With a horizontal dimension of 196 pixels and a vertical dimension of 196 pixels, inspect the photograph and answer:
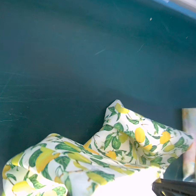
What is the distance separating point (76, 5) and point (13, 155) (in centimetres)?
25.3

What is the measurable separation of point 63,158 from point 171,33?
1.180 feet

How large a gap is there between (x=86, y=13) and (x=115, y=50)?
8.2cm

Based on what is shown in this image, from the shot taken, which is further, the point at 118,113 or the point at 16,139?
the point at 118,113

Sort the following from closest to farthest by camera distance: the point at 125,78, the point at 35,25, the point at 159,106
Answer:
the point at 35,25 < the point at 125,78 < the point at 159,106

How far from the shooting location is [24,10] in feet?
0.682

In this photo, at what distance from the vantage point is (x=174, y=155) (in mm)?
265

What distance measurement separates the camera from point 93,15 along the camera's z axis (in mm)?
263

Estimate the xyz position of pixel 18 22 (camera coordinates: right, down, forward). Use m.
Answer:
(-0.121, -0.107, 0.204)

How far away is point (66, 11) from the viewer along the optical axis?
239 mm

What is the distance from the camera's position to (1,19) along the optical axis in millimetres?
193

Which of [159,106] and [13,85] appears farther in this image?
[159,106]

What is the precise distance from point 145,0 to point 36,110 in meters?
0.306

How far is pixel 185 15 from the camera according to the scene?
37.8cm

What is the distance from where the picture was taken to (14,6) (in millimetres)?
201

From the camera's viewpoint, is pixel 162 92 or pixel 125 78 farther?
pixel 162 92

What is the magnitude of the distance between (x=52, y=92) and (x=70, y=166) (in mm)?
146

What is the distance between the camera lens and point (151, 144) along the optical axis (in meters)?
0.245

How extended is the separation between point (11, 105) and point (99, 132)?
0.478 feet

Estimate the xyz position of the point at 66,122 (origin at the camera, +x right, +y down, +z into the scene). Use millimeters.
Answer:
(-54, 39, 236)

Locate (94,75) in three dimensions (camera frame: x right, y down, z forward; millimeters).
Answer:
(-8, -38, 262)

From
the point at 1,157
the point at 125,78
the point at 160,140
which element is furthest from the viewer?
the point at 125,78

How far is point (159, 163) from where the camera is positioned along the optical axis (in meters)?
0.261
